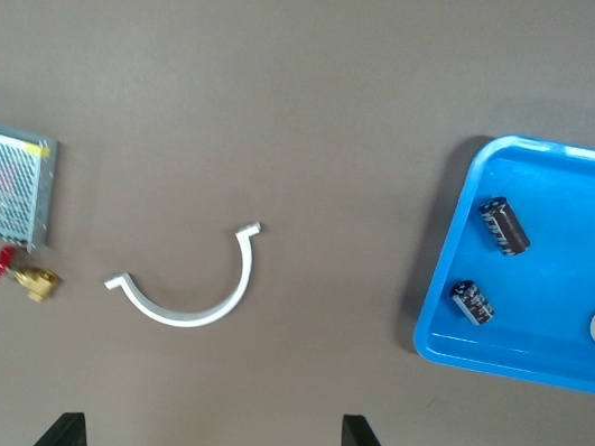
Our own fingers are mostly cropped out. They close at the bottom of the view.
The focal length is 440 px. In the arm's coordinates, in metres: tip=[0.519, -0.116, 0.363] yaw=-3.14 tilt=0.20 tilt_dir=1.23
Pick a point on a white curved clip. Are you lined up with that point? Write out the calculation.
White curved clip: at (187, 319)
Going straight down, the gripper lands at: (252, 242)
Offset right in the picture ≈ -0.081 m
Offset up in the picture ≈ -0.094 m
Picture right, in the arm's axes = (cos(yaw), sin(yaw)) = (cos(-3.14), sin(-3.14)) = (-1.000, -0.002)
Picture up, in the arm's axes = (-sin(yaw), cos(yaw)) = (0.002, -1.000)
Move = offset right × picture right + offset up × picture up = -0.081 × (-1.000, -0.002) + (-0.094) × (0.002, -1.000) = (0.081, 0.094) m
Target = tip + move = (0.519, -0.116) + (0.081, 0.094) = (0.600, -0.022) m
Length of the move = √(0.081² + 0.094²) = 0.124 m
Lined up (within 0.02 m)? 0.124 ≥ 0.02, so no
